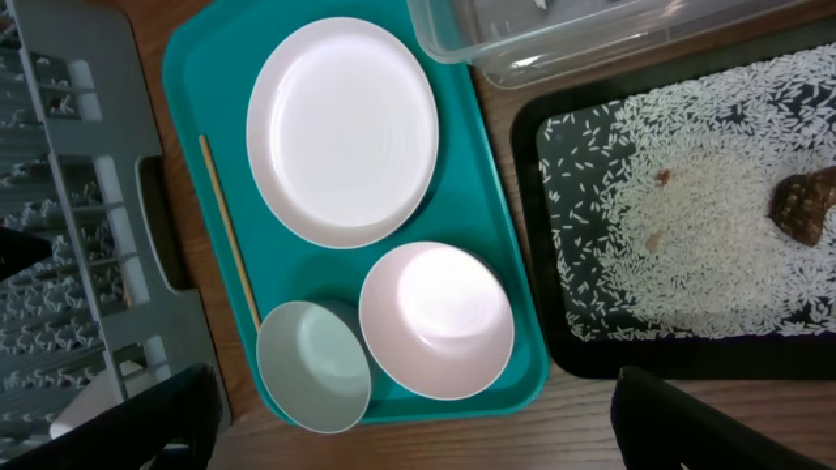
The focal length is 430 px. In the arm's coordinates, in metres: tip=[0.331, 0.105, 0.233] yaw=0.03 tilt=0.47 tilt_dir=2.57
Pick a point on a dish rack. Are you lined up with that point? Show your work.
Dish rack: pixel (97, 312)
Where the gripper would land: (541, 232)
Offset right in the image ≈ -0.382 m
Offset up in the image ≈ -0.089 m
Image right, in the arm's axes = (cos(yaw), sin(yaw)) = (cos(0.03), sin(0.03)) = (1.000, 0.030)
Image up, in the arm's axes = (-sin(yaw), cos(yaw)) = (-0.030, 1.000)
Move = offset right × image right + offset up × image up = -0.382 × (1.000, 0.030) + (-0.089) × (-0.030, 1.000) = (-0.379, -0.100) m
New position = tip + move = (0.331, 0.105) + (-0.379, -0.100) = (-0.048, 0.005) m
Distance to move = √((-0.379)² + (-0.100)²) = 0.392 m
Lined up (within 0.02 m)? 0.392 ≥ 0.02, so no
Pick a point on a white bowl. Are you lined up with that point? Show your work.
White bowl: pixel (436, 319)
Where the gripper would land: (541, 232)
Offset right in the image ≈ -0.080 m
Offset up in the image ≈ -0.079 m
Image right, in the arm's axes = (cos(yaw), sin(yaw)) = (cos(0.03), sin(0.03)) = (1.000, 0.030)
Image up, in the arm's axes = (-sin(yaw), cos(yaw)) = (-0.030, 1.000)
Move = offset right × image right + offset up × image up = -0.080 × (1.000, 0.030) + (-0.079) × (-0.030, 1.000) = (-0.078, -0.081) m
New position = tip + move = (0.331, 0.105) + (-0.078, -0.081) = (0.253, 0.024) m
Distance to move = √((-0.078)² + (-0.081)²) = 0.112 m
Lined up (within 0.02 m)? 0.112 ≥ 0.02, so no
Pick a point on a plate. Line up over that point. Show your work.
Plate: pixel (341, 112)
Where the gripper would land: (541, 232)
Offset right in the image ≈ -0.169 m
Offset up in the image ≈ 0.091 m
Image right, in the arm's axes = (cos(yaw), sin(yaw)) = (cos(0.03), sin(0.03)) = (1.000, 0.030)
Image up, in the arm's axes = (-sin(yaw), cos(yaw)) = (-0.030, 1.000)
Move = offset right × image right + offset up × image up = -0.169 × (1.000, 0.030) + 0.091 × (-0.030, 1.000) = (-0.172, 0.086) m
New position = tip + move = (0.331, 0.105) + (-0.172, 0.086) = (0.159, 0.191) m
Distance to move = √((-0.172)² + 0.086²) = 0.192 m
Already lined up (within 0.02 m)? 0.192 ≥ 0.02, so no
